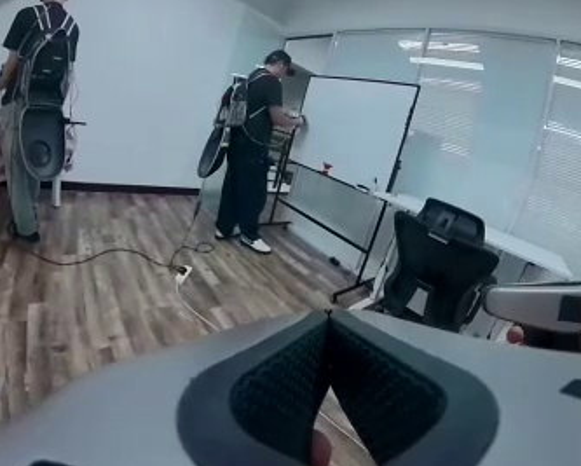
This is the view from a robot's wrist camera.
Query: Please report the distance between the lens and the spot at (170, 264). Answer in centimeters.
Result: ~188 cm.
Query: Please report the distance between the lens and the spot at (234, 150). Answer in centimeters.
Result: ~207 cm.
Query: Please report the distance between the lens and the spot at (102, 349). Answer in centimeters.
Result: ~110 cm.
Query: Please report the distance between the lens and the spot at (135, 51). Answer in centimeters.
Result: ~208 cm.
